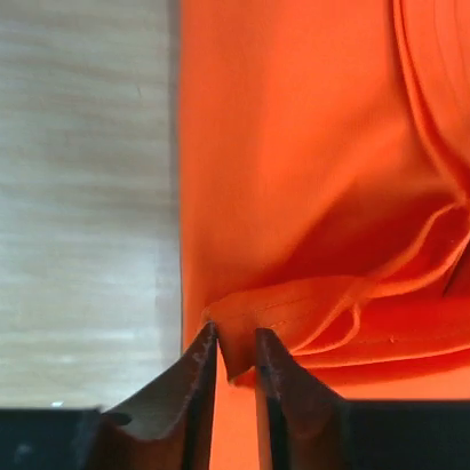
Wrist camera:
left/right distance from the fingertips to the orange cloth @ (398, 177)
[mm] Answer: 63 mm right.
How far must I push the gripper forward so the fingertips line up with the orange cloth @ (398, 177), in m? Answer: 0.060 m.
